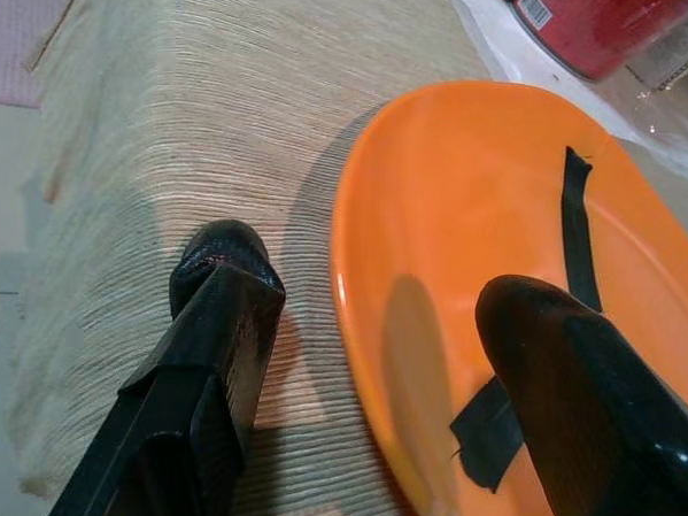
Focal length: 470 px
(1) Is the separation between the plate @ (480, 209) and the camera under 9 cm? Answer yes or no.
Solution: No.
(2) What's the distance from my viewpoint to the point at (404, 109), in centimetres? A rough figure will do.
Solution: 16 cm.
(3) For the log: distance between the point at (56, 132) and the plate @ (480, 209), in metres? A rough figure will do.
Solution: 0.20 m.
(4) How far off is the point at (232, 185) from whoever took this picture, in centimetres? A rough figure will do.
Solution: 12 cm.
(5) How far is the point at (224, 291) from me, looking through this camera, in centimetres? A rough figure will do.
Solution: 8 cm.
